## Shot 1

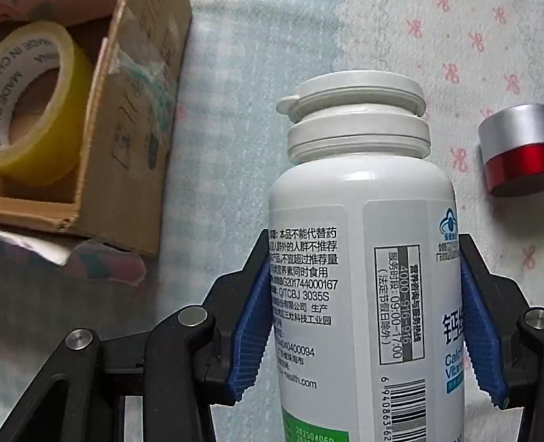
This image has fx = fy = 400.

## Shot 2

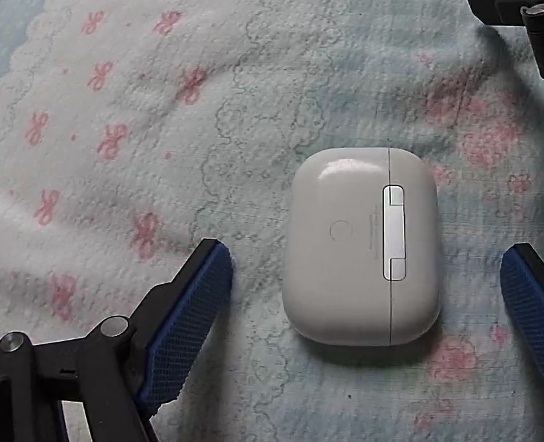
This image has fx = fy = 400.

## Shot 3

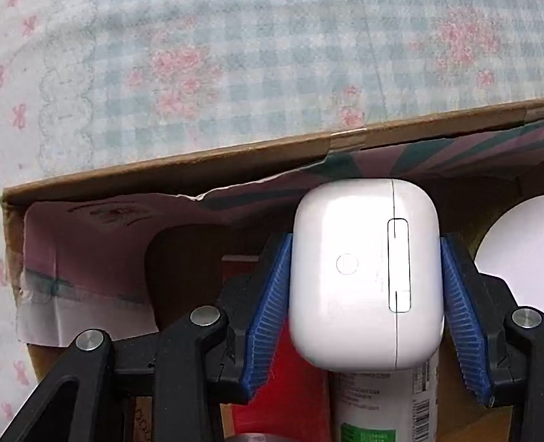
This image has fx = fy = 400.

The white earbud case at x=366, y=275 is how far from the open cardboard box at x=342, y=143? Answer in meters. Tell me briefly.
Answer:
That's roughly 0.036 m.
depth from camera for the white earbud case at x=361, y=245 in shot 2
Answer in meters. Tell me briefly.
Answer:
Looks like 0.096 m.
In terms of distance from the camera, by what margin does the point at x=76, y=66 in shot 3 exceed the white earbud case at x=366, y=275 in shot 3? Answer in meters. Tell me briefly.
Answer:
by 0.106 m
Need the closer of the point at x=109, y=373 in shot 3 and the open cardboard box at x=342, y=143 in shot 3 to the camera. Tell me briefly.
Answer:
The point at x=109, y=373 in shot 3 sits closer.
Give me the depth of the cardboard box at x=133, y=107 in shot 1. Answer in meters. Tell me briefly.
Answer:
It's about 0.165 m away.
